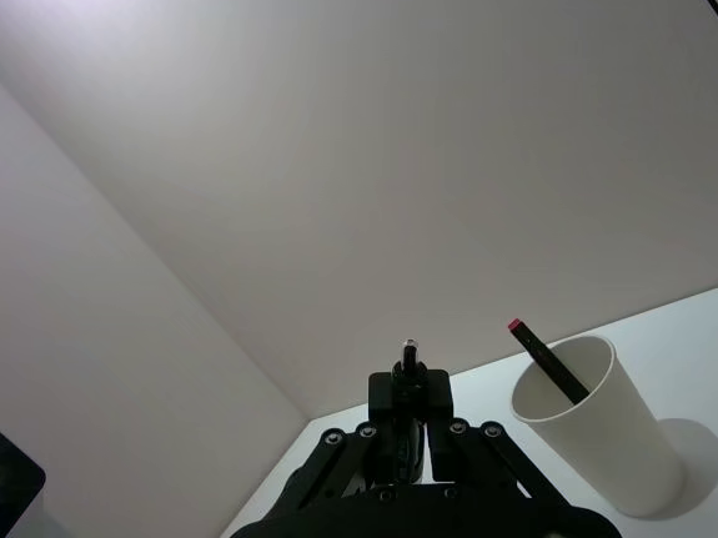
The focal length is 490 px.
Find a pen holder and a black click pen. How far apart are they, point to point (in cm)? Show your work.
Pen holder: pixel (607, 437), depth ≈ 32.5 cm
Black click pen: pixel (541, 353), depth ≈ 38.8 cm
Gap in the image plane ≈ 4.9 cm
Depth gap = 38.8 - 32.5 = 6.3 cm
Distance = sqrt(gap in the image plane^2 + depth gap^2) = sqrt(4.9^2 + 6.3^2) = 8.0 cm
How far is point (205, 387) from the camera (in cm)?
90.5
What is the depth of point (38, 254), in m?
0.815
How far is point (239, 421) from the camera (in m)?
0.920
